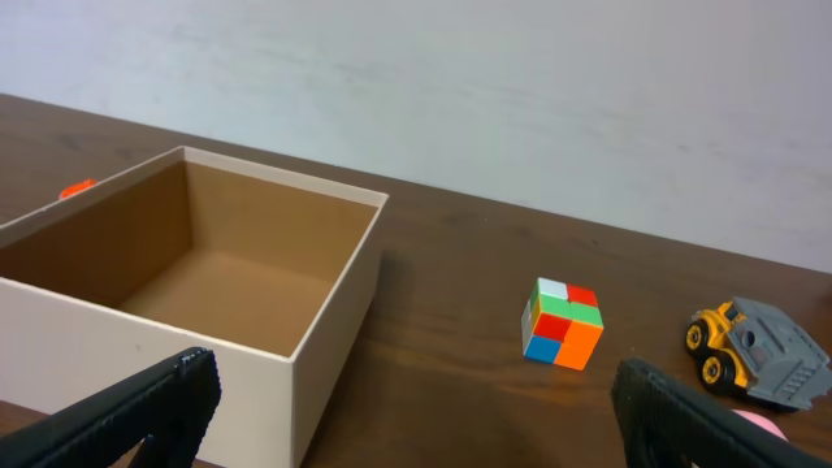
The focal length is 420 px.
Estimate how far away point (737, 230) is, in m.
0.572
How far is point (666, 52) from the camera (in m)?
0.480
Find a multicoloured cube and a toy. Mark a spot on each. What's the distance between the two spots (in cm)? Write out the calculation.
Multicoloured cube: at (562, 316), depth ≈ 32.5 cm
Toy: at (755, 351), depth ≈ 32.3 cm
Offset in the image plane ≈ 15.2 cm
Depth offset = 32.5 - 32.3 = 0.2 cm
Total distance = √(offset in the image plane² + depth offset²) = √(15.2² + 0.2²) = 15.2 cm
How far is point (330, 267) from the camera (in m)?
0.382
